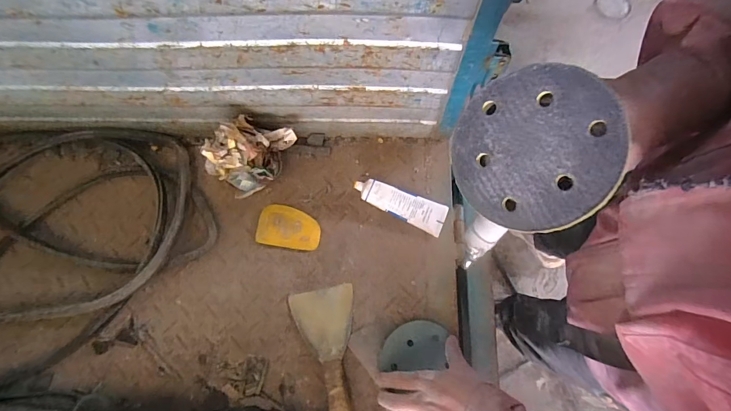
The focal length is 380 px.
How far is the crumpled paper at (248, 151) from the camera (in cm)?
57.3
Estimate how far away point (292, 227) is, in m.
0.590
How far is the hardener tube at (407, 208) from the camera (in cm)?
59.3
